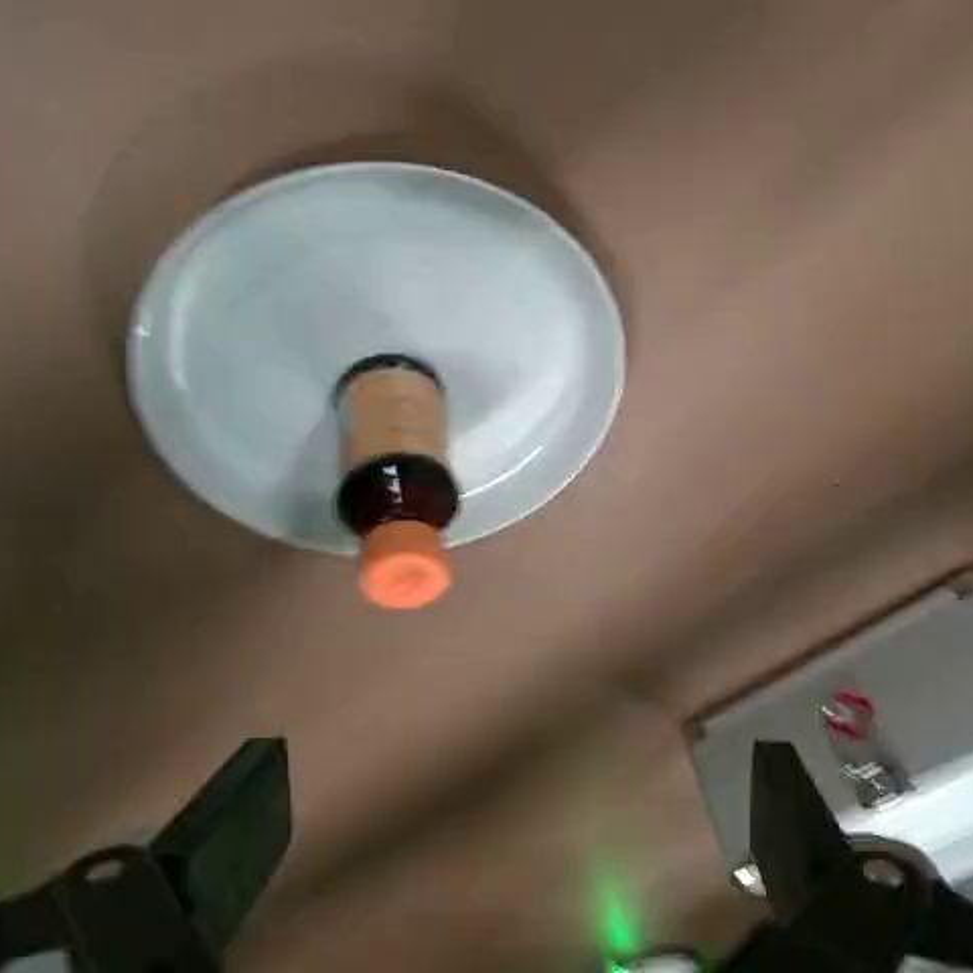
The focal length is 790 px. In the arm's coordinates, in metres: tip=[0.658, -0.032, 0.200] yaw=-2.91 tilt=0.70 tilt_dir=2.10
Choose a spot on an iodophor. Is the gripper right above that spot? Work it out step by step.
Iodophor: at (398, 489)
Going straight down, the gripper lands at: (422, 273)
Offset right in the picture: about -0.021 m
Offset up in the picture: about -0.040 m
Picture right, in the arm's axes = (cos(yaw), sin(yaw)) = (cos(-2.91), sin(-2.91)) = (-0.973, -0.230)
Picture up, in the arm's axes = (-sin(yaw), cos(yaw)) = (0.230, -0.973)
Move = offset right * picture right + offset up * picture up = -0.021 * (-0.973, -0.230) + (-0.040) * (0.230, -0.973) = (0.011, 0.044) m
Goal = tip + move = (0.658, -0.032) + (0.011, 0.044) = (0.669, 0.012) m
Distance to move = sqrt(0.011^2 + 0.044^2) = 0.045 m
Lined up (within 0.02 m)? 0.045 >= 0.02, so no
